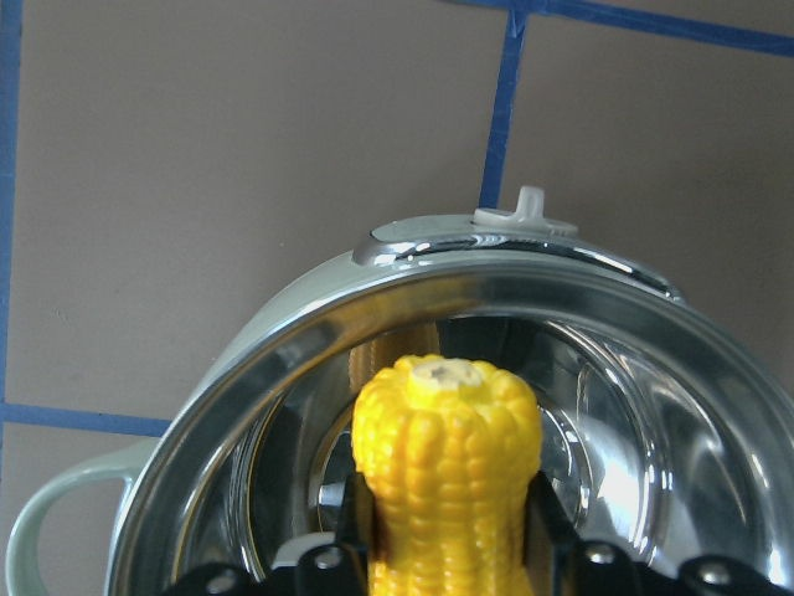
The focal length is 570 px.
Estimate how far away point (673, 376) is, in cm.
19.1
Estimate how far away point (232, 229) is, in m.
0.291
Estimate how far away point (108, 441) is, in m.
0.302
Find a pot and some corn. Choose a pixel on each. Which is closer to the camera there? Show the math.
Pot: at (668, 441), depth ~ 23.8 cm
Corn: at (444, 428), depth ~ 13.9 cm
Compare the depths: 13.9 < 23.8
Closer: corn
